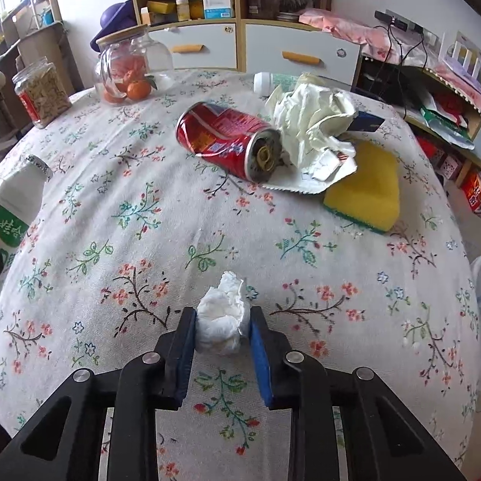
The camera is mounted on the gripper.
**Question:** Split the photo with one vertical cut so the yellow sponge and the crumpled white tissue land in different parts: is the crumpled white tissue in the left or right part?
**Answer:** Left.

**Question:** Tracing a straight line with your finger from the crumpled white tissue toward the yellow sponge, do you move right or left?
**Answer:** Right.

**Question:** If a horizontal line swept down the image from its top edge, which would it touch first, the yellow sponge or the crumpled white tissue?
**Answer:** The yellow sponge.

